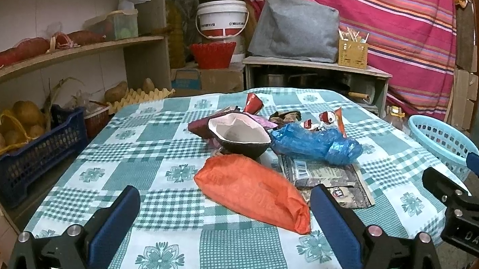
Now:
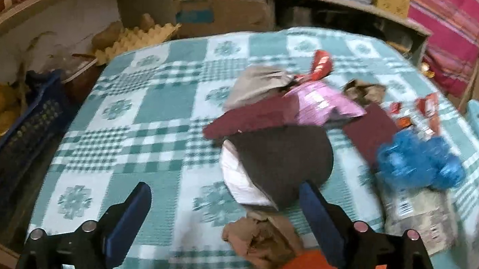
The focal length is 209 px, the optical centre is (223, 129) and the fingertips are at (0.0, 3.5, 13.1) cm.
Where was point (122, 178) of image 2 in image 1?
[126, 164]
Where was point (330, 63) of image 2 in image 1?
[259, 104]
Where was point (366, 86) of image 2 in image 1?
[284, 115]
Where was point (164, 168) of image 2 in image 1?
[152, 159]
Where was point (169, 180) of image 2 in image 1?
[154, 165]
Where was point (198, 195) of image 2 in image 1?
[169, 170]
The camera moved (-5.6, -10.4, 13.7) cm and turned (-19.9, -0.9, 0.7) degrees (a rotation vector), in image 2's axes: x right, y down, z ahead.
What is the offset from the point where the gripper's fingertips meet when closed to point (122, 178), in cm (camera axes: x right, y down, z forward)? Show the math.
In image 1: (126, 164)
Lens distortion: noticeable, but triangulation still works here
With the camera's turn undone = (126, 164) rotated by (19.9, 0.9, -0.7) degrees = (130, 92)
Parallax in y = 92 - 178 = -86 px
Pixels from centre = 92 - 129 = -37 px
Depth = (focal length * move down - pixels from centre * move ahead) / parallax = (209 * (-10.4) - (-37) * 13.7) / (-86) = (-2173.6 - (-506.9)) / (-86) = -1666.7 / (-86) = 19.4 cm
Right of the camera: about -10.6 cm
Down from the camera: about 5.1 cm
From the fingertips = (right, down, depth) - fingertips = (-10.6, 5.1, 19.4) - (0.0, 3.5, 13.1) = (-10.6, 1.6, 6.3) cm
Would the fingertips close on that exact spot? no
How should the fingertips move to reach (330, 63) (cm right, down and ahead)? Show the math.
In image 1: (259, 104)
Lens distortion: too large to triangulate
Estimated depth: about 22.6 cm
Right of the camera: about 13.3 cm
Down from the camera: about -8.2 cm
From the fingertips = (right, down, depth) - fingertips = (13.3, -8.2, 22.6) - (0.0, 3.5, 13.1) = (13.3, -11.7, 9.5) cm
Would the fingertips close on that exact spot? no
